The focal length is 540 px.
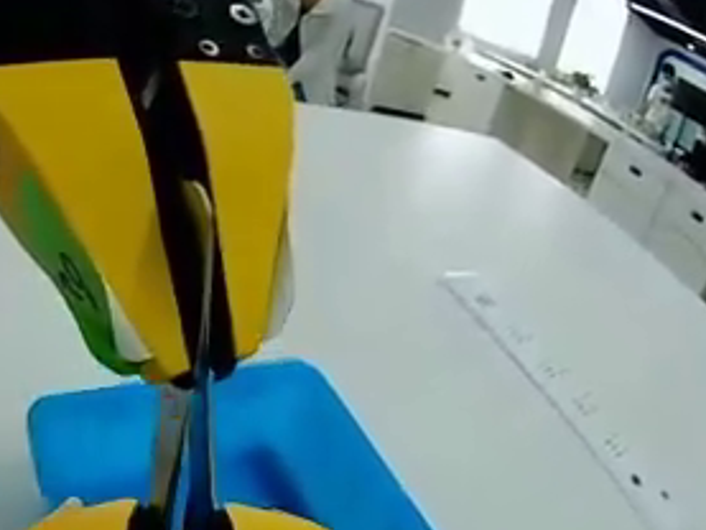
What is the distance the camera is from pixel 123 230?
66 mm

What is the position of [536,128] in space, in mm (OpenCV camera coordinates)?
(1181, -811, 3151)

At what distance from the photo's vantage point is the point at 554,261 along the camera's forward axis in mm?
621

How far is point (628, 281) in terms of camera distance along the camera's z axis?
68.1cm

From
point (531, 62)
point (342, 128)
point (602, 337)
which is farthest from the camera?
point (531, 62)

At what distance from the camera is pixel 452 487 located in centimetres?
27.1

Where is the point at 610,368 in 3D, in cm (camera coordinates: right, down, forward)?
(24.5, 9.1, 45.3)

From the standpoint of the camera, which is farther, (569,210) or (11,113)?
(569,210)

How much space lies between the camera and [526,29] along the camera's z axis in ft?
16.961

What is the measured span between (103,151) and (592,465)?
0.367 metres

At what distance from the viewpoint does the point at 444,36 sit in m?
4.314

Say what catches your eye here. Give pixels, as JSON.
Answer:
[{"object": "tweezers", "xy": [182, 457]}]

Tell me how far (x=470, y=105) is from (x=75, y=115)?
11.294 feet

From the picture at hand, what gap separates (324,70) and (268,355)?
6.720ft

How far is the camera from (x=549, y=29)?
5.374 meters

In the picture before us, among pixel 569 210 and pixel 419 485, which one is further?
pixel 569 210

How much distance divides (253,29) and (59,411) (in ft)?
0.467

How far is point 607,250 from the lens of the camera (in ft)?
2.473
